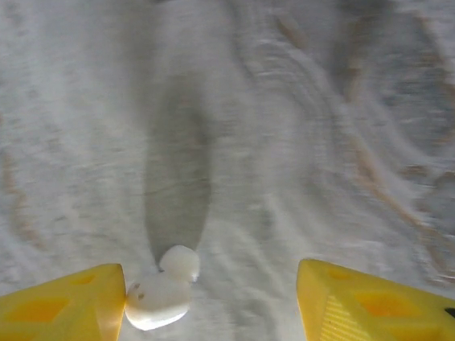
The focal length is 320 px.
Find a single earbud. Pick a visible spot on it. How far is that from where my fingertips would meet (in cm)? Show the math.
Where the fingertips would meet: at (211, 276), depth ~ 9.3 cm
Single earbud: at (160, 290), depth ~ 9.7 cm
Ahead = object depth - fingertip depth = 9.7 - 9.3 = 0.4 cm
Right of the fingertips ~ -1.6 cm
Down from the fingertips ~ 0.6 cm
Straight-line distance = sqrt(ahead**2 + right**2 + down**2) = sqrt(0.4**2 + (-1.6)**2 + 0.6**2) = 1.8 cm
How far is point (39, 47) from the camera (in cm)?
9.7
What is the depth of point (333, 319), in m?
0.07
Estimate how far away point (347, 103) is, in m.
0.10
